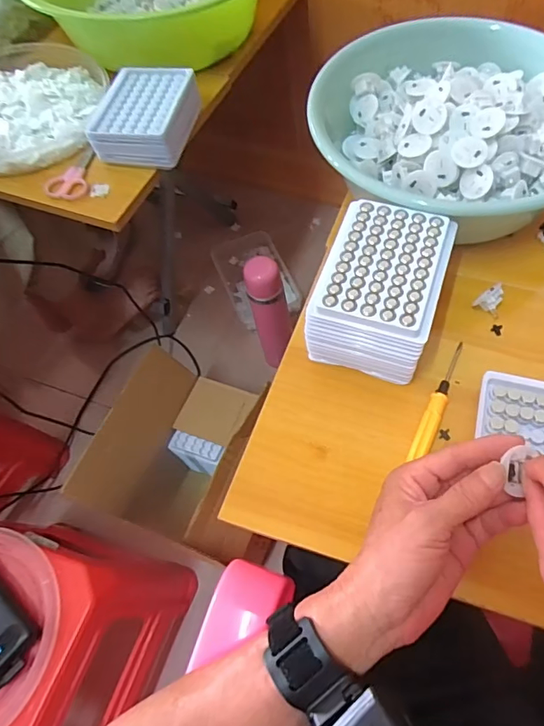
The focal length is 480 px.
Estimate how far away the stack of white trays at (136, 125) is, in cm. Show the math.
Endpoints: (89, 119), (197, 119)
True size ≈ 13.4 cm
Size in the image = 197 - 89 = 108 px
Distance = focal length * true size / size in the image = 480 * 13.4 / 108 = 59.6 cm
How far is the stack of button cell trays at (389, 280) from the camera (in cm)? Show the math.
Endpoints: (398, 205), (354, 370)
True size ≈ 15.4 cm
Size in the image = sqrt((398 - 354)^2 + (370 - 205)^2) = 171 px
Distance = focal length * true size / size in the image = 480 * 15.4 / 171 = 43.2 cm
